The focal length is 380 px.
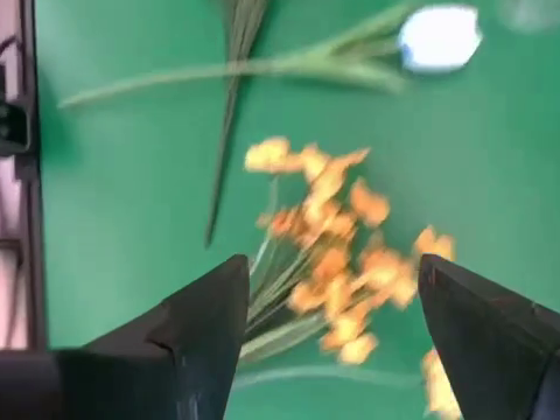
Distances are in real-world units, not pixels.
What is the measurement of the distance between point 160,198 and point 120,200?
0.038 metres

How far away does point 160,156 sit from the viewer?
12.50 inches

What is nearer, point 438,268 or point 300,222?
point 438,268

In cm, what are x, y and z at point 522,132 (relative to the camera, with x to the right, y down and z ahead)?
(16.2, -5.2, 24.2)

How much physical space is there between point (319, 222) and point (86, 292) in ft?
0.707

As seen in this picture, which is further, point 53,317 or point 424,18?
point 53,317

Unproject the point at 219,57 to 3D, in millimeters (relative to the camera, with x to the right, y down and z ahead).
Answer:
(-49, -126, 312)

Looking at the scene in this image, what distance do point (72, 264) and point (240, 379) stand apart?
176 millimetres

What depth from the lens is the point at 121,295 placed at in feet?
1.040

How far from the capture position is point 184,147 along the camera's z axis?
0.312m

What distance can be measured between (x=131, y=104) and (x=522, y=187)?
312 millimetres

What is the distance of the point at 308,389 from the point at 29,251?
0.850 ft

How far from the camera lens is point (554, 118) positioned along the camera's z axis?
9.35 inches

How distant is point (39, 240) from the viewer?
0.335m

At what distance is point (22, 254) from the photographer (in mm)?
337

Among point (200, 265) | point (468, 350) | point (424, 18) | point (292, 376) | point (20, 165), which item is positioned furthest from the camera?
point (20, 165)

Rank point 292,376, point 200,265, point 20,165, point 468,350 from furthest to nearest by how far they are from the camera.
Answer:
point 20,165
point 200,265
point 292,376
point 468,350

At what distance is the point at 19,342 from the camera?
0.326 meters

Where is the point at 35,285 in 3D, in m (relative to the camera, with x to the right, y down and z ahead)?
(-0.207, 0.064, 0.330)

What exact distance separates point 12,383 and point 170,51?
0.335 m

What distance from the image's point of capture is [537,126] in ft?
0.788

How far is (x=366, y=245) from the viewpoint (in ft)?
0.857
